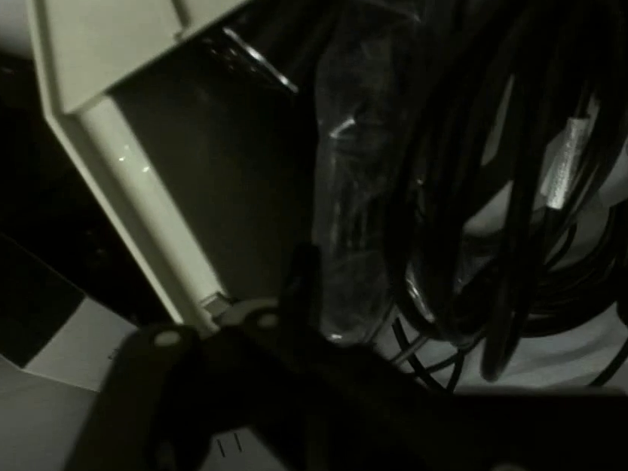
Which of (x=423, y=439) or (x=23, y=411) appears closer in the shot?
(x=423, y=439)

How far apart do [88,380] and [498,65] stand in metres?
0.294

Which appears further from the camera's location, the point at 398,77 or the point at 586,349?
the point at 586,349

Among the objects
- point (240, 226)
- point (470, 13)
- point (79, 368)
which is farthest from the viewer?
point (79, 368)

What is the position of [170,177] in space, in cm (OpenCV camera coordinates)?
(-4.8, -2.0, 19.2)

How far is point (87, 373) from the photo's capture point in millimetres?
331

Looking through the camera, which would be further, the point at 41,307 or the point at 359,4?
the point at 41,307

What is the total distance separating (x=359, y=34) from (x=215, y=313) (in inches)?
4.07

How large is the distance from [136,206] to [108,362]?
0.188 m

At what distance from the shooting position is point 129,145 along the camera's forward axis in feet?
0.604

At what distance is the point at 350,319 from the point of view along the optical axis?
0.645ft

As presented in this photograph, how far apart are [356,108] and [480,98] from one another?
0.036 metres

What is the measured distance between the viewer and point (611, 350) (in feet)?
1.289

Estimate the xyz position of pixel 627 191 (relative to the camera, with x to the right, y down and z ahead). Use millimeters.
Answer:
(174, -25, 293)

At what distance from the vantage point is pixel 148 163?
186mm

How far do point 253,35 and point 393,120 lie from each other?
4.9 cm

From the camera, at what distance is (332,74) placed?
0.166 meters

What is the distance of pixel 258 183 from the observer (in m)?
0.247

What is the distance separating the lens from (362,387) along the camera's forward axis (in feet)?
0.281

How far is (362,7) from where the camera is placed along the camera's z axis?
0.524 ft

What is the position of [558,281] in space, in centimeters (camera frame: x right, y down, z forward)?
(16.3, 3.1, 35.6)

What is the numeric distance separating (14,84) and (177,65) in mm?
107

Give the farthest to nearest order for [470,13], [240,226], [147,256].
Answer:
[240,226]
[147,256]
[470,13]
